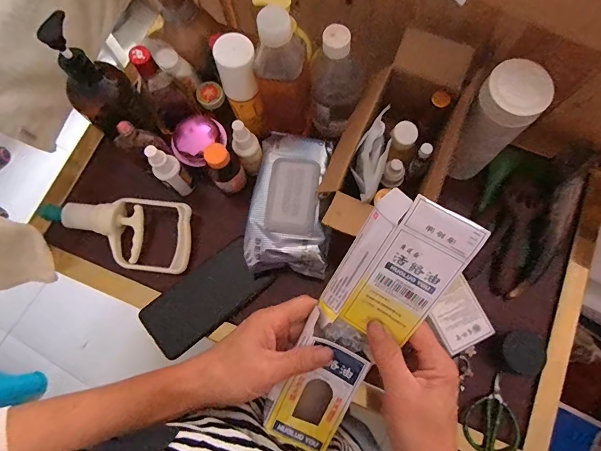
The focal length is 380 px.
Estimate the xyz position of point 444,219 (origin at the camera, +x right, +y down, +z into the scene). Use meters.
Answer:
(0.101, -0.004, 0.260)

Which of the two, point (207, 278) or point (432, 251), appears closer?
point (432, 251)

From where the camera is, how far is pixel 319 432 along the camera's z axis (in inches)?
13.62

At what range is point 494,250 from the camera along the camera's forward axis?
0.512 m

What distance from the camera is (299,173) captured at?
48.6 centimetres

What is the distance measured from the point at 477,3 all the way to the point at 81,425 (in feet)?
1.906

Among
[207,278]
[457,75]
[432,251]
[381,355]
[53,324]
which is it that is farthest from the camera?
[53,324]

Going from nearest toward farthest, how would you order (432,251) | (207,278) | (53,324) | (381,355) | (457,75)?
(432,251), (381,355), (457,75), (207,278), (53,324)

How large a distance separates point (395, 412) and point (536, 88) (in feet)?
1.115

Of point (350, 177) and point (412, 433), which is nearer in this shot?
point (412, 433)

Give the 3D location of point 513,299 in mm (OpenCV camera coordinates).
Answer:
(284, 98, 490)

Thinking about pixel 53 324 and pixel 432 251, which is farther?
pixel 53 324

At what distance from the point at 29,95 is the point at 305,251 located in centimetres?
40.5

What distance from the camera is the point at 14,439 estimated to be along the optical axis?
0.898 feet

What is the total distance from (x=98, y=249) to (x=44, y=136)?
0.563 ft

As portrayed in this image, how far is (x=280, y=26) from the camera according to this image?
371mm

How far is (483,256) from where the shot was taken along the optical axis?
51.5cm

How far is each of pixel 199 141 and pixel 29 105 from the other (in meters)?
0.214

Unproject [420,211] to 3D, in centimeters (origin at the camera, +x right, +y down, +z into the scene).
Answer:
(8.5, -1.0, 26.3)

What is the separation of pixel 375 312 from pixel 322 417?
119 mm

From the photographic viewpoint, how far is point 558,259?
497 mm

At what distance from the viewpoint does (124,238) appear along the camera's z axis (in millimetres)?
561

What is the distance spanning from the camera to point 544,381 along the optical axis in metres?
0.462
